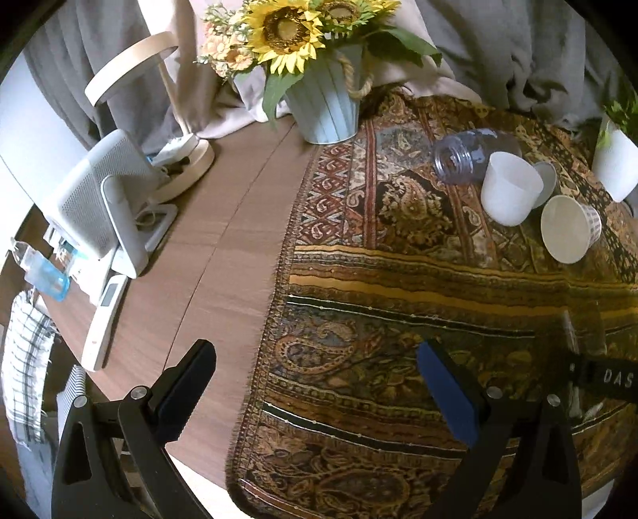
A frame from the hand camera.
What distance is there between the spot at (409,207) and the spot at (355,203) in centimetres? Approx. 6.3 cm
What distance is there between the spot at (180,283) and the spot at (257,179) in centimetres? Approx. 18.8 cm
What distance is there between the spot at (144,321) and the spot at (328,459) in centimetres? Approx. 26.7 cm
Please report how much more distance separates the camera from the spot at (257,179) than from the spot at (180,283). Use centimetres. Approx. 7.5 cm
Work out whether the spot at (328,459) or the spot at (409,207) is the more distant one. The spot at (409,207)
the depth at the spot at (144,321) in centimetres? Approx. 25.4 cm
What distance separates the spot at (332,281) from the camera in centimetres? Approx. 22.8 cm
Work out how far the spot at (355,203) is from the camera's viewpoint. Use centimetres. Approx. 27.4 cm
